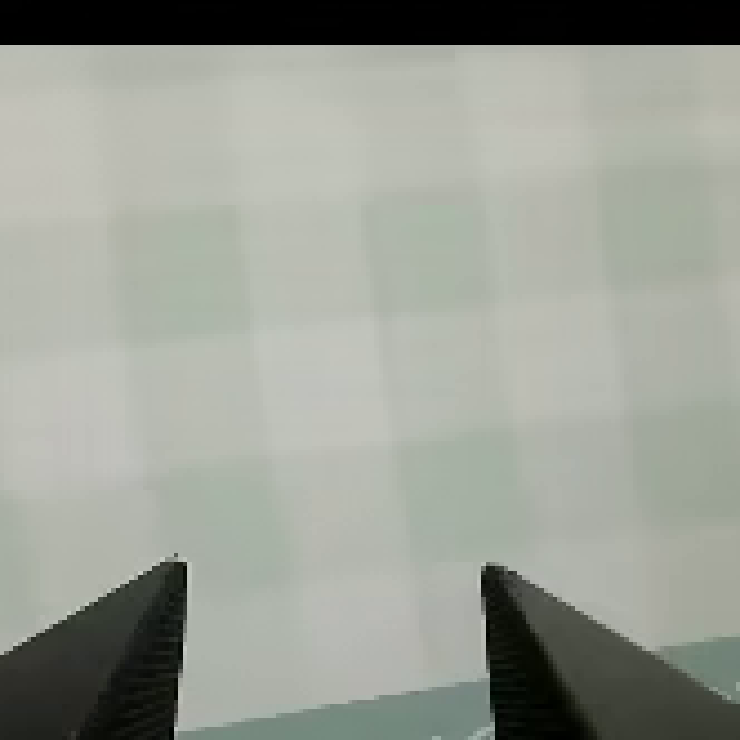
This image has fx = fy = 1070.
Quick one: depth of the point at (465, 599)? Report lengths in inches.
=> Around 13.3 inches.
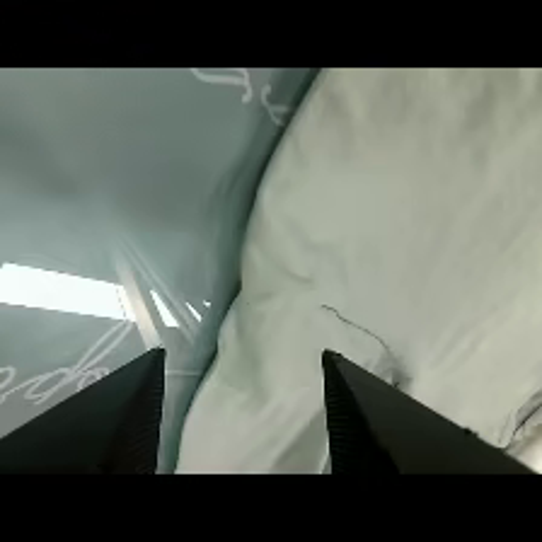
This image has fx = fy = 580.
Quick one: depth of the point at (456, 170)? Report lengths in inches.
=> Around 11.4 inches.
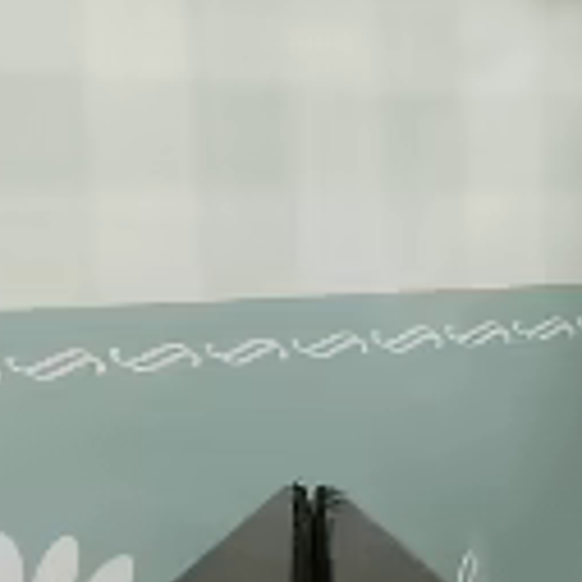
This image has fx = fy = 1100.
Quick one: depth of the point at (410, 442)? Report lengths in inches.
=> Around 16.8 inches.
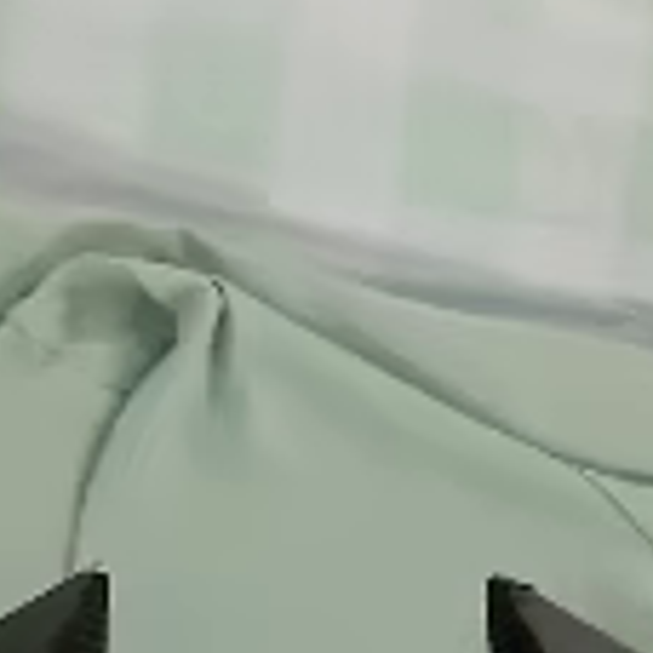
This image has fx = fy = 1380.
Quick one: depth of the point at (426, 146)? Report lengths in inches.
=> Around 16.3 inches.
